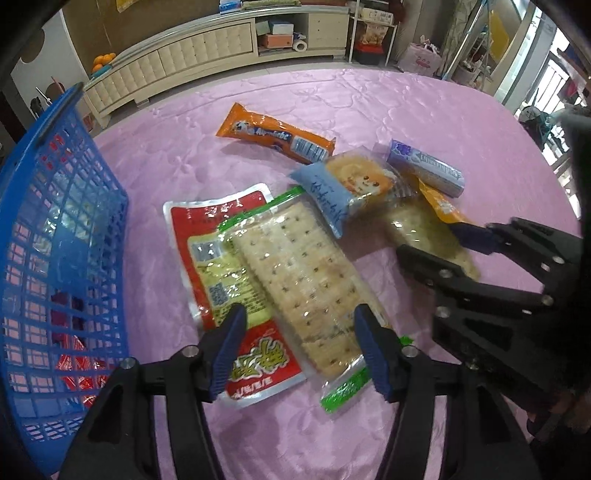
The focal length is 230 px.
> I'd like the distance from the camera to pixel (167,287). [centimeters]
14.0 cm.
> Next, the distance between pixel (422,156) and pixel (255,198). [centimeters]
14.7 cm.
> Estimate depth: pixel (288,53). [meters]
1.006 m.
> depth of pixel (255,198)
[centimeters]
16.6 cm.
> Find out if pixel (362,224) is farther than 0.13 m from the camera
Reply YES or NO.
YES.
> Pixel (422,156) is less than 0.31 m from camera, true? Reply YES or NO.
YES.
